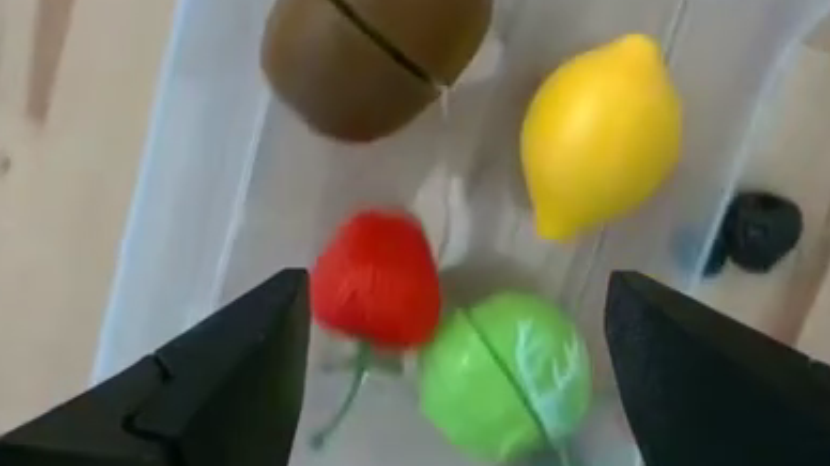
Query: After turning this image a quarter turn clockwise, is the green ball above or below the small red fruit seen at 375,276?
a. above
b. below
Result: b
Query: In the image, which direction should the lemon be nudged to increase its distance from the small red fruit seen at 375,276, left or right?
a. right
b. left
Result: a
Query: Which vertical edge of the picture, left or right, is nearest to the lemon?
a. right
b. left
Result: a
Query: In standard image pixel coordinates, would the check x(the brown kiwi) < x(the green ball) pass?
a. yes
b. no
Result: a
